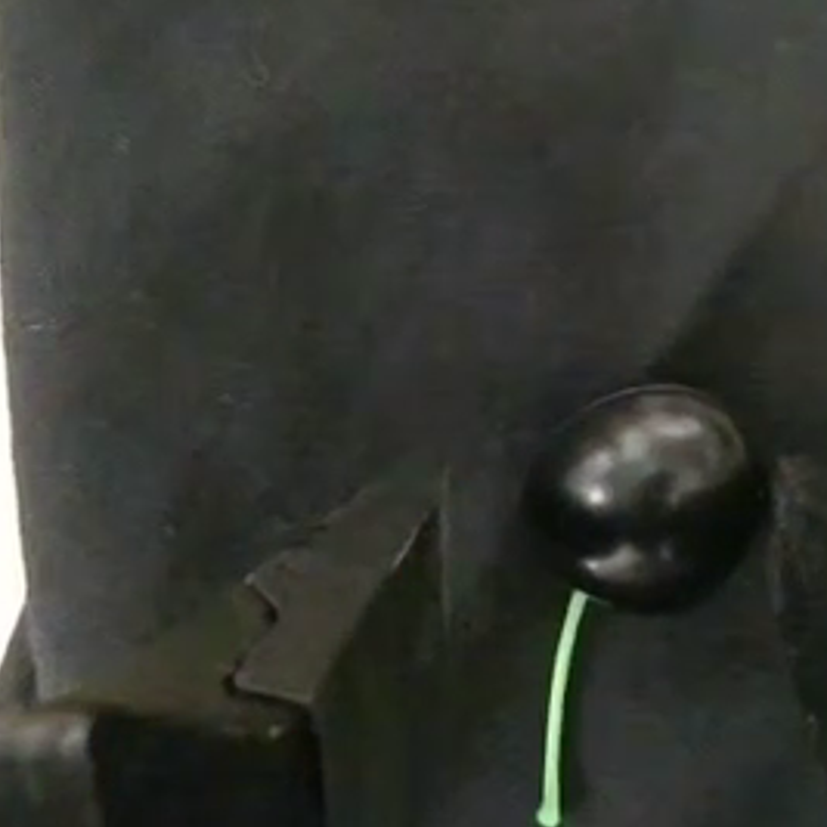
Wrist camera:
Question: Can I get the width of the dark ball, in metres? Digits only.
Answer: 0.024

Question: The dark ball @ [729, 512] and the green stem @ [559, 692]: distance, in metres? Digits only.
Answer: 0.033

